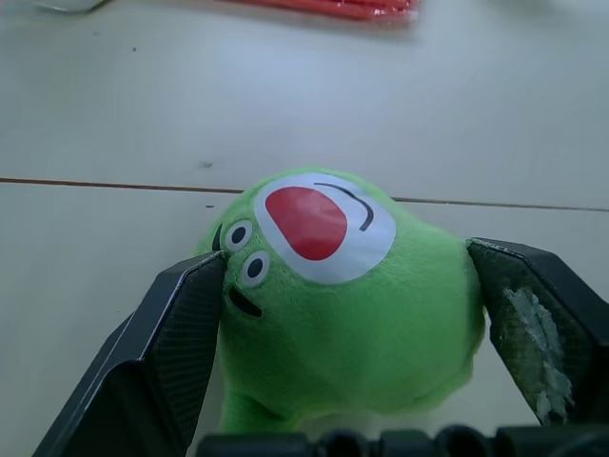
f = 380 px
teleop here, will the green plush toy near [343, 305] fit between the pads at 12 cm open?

yes

